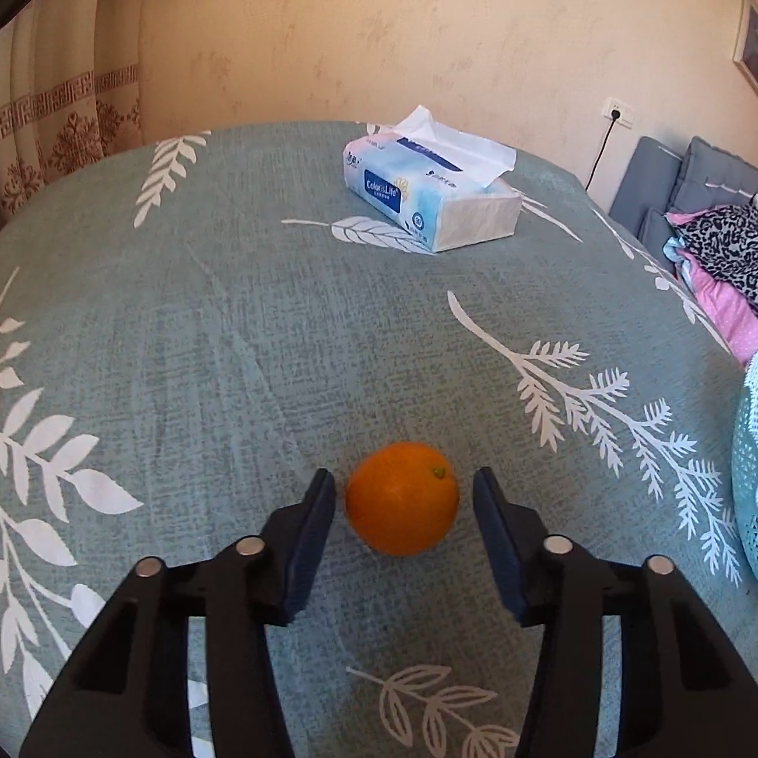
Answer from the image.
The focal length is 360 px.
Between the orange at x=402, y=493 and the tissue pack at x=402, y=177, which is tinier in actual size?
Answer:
The orange
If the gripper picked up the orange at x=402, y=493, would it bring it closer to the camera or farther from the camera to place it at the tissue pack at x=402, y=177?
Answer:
Farther
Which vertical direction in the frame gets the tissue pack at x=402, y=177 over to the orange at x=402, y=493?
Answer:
Down
